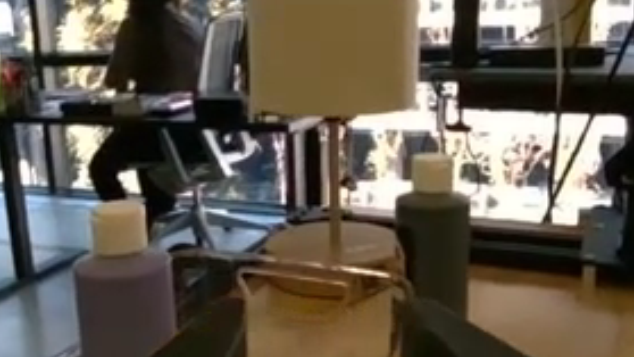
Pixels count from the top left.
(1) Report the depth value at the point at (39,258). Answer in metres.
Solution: 3.29 metres
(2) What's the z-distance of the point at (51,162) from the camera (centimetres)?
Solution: 422 centimetres
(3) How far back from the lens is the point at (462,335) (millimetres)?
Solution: 92 millimetres
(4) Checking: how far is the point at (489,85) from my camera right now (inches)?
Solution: 49 inches
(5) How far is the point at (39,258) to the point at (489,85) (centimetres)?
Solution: 263 centimetres
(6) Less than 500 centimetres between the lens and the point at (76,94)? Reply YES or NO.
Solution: YES
